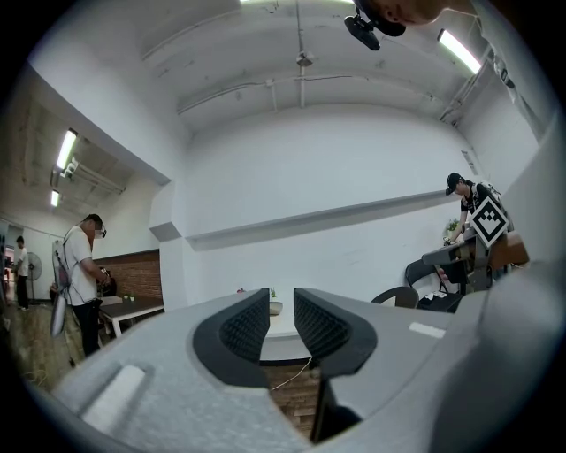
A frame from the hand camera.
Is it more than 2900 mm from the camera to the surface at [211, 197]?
No.
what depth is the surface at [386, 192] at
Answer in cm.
117.2 cm.
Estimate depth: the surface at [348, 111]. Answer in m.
1.513 m.
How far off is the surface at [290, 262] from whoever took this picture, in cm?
127.5 cm.
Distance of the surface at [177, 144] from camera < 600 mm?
No.
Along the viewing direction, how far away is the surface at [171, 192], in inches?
48.8 in.
